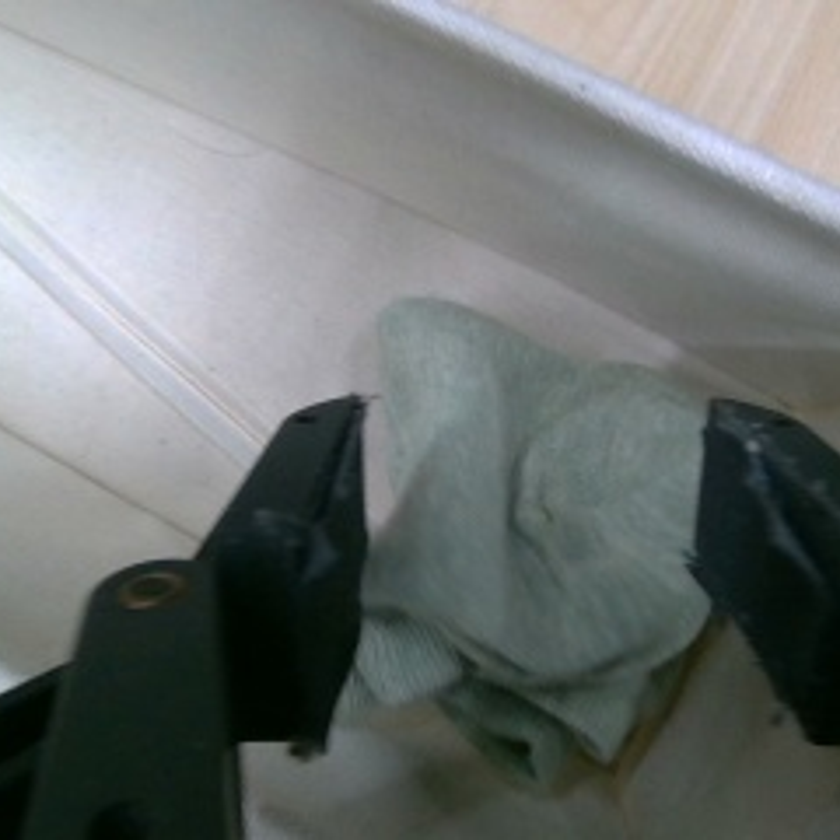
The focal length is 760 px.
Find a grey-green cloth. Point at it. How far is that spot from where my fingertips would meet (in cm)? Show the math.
Where the fingertips would meet: at (534, 470), depth ≈ 11.4 cm
Grey-green cloth: at (537, 607), depth ≈ 16.7 cm
Forward = object depth − fingertip depth = 16.7 − 11.4 = 5.3 cm
Right of the fingertips ≈ 0.5 cm
Down from the fingertips ≈ 3.4 cm
Distance = √(forward² + right² + down²) = √(5.3² + 0.5² + 3.4²) = 6.3 cm
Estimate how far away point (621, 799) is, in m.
0.170
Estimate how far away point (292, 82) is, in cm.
14.6
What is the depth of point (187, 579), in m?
0.069
